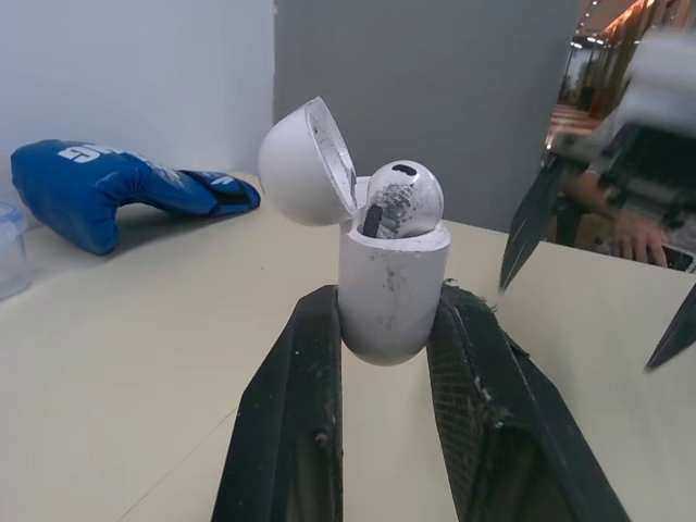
The distance from the camera to the lid at (306, 163) is 7.2 centimeters.
The estimated distance from the earbud at (405, 207) to the lid at (306, 163) is 1.8 centimeters.
The width of the earbud is 1.3 centimeters.
The true width of the lid at (306, 163) is 1.7 centimeters.
